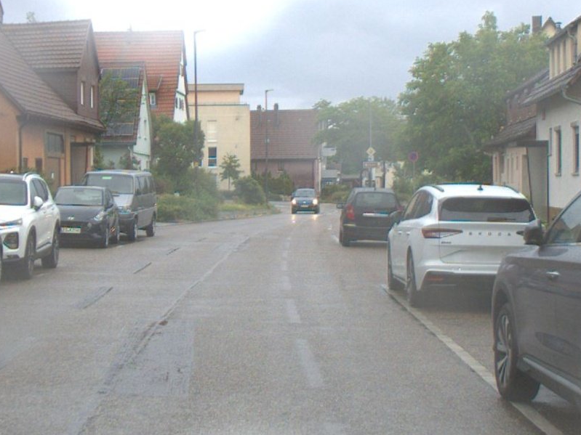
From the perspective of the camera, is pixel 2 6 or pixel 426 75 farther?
pixel 426 75

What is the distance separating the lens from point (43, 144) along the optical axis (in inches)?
1811

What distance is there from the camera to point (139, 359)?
10.8 m

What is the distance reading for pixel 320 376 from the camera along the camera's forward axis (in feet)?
33.0

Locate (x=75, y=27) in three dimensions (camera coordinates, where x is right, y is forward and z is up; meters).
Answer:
(-10.12, 54.71, 8.54)

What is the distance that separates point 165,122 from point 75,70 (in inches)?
976

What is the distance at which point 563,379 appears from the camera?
7494 mm

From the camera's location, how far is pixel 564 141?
117 feet

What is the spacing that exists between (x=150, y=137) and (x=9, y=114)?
107 feet

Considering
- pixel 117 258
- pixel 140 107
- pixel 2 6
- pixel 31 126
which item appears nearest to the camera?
pixel 117 258

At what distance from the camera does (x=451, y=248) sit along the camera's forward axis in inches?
605

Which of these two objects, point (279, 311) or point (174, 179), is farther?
point (174, 179)

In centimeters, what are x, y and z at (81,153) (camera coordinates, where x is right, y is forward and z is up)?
(-922, 5137, 270)

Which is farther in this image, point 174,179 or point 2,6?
point 174,179

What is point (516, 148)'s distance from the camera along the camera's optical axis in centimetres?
4693

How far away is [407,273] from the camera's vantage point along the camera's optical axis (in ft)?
55.7

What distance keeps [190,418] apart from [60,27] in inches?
1923

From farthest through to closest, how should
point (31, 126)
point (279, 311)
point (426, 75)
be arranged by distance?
point (426, 75) > point (31, 126) > point (279, 311)

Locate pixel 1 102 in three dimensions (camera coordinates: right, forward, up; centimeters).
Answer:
(-1052, 4212, 399)

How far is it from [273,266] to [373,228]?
8.88 metres

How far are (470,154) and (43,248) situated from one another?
45761 mm

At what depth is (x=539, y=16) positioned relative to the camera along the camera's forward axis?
7315 centimetres

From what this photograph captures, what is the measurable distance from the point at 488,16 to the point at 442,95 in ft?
19.2
